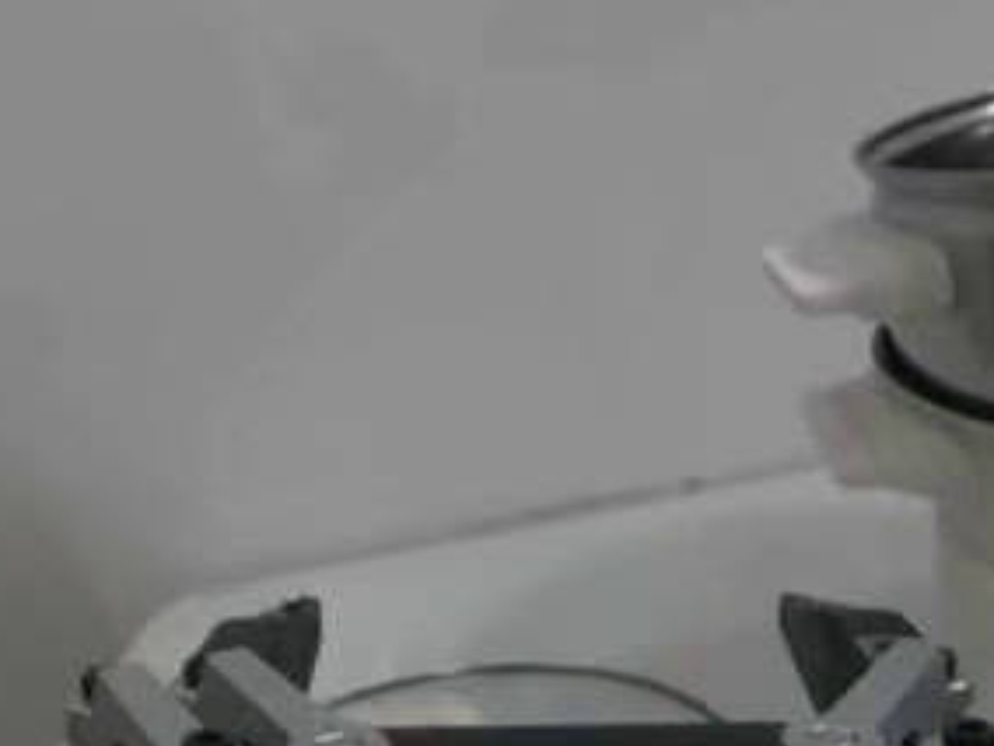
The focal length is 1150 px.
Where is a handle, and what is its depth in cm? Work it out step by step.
Position in the image: (869, 271)
Endpoints: (768, 267), (946, 267)
Size in pixels = 946 − 768 = 178 px
Actual size ≈ 5.8 cm
Distance from the camera = focal length × actual size / size in pixels = 1150 × 5.8 / 178 = 37.5 cm
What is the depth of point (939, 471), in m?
0.354
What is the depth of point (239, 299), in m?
0.702
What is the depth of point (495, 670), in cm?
55.0
